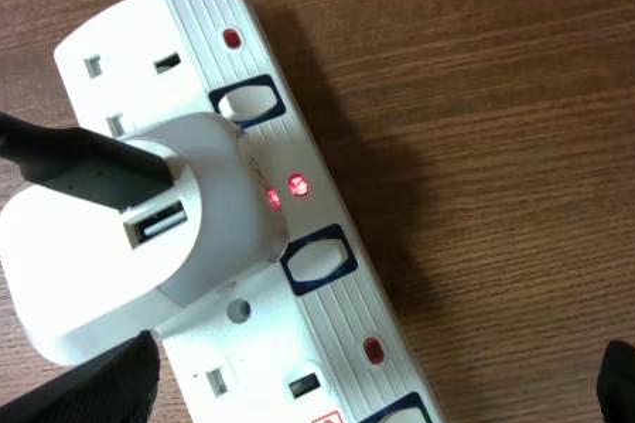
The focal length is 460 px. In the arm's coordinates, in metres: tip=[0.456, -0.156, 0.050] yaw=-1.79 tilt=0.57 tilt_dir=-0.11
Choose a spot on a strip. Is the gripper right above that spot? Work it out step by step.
Strip: pixel (342, 323)
Going straight down, the gripper lands at: (388, 331)
Offset right in the image ≈ -0.013 m
Offset up in the image ≈ 0.002 m
Image right, in the arm's axes = (cos(yaw), sin(yaw)) = (cos(-1.79), sin(-1.79)) = (-0.217, -0.976)
Image up, in the arm's axes = (-sin(yaw), cos(yaw)) = (0.976, -0.217)
Move = offset right × image right + offset up × image up = -0.013 × (-0.217, -0.976) + 0.002 × (0.976, -0.217) = (0.005, 0.012) m
New position = tip + move = (0.456, -0.156) + (0.005, 0.012) = (0.461, -0.144) m
Distance to move = √(0.005² + 0.012²) = 0.013 m
Lined up (within 0.02 m)? 0.013 < 0.02, so yes
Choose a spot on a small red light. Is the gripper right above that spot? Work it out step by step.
Small red light: pixel (300, 186)
Going straight down, the gripper lands at: (388, 331)
Offset right in the image ≈ -0.027 m
Offset up in the image ≈ 0.043 m
Image right, in the arm's axes = (cos(yaw), sin(yaw)) = (cos(-1.79), sin(-1.79)) = (-0.217, -0.976)
Image up, in the arm's axes = (-sin(yaw), cos(yaw)) = (0.976, -0.217)
Move = offset right × image right + offset up × image up = -0.027 × (-0.217, -0.976) + 0.043 × (0.976, -0.217) = (0.048, 0.017) m
New position = tip + move = (0.456, -0.156) + (0.048, 0.017) = (0.504, -0.139) m
Distance to move = √(0.048² + 0.017²) = 0.051 m
Lined up (within 0.02 m)? 0.051 ≥ 0.02, so no
